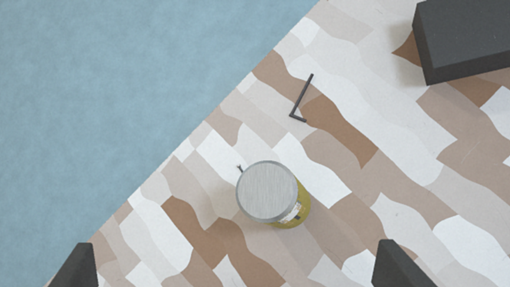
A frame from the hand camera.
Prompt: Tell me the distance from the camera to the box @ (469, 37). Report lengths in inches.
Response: 16.5 inches

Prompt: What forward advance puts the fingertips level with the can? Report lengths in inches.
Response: 9.1 inches

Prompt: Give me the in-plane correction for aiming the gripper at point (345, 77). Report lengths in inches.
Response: Right 6.7 inches, up 0.5 inches

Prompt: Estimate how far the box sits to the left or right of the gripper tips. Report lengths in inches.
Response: Right 10.8 inches

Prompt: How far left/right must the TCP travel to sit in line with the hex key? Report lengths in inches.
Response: Right 4.4 inches

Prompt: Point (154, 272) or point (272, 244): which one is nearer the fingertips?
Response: Point (272, 244)

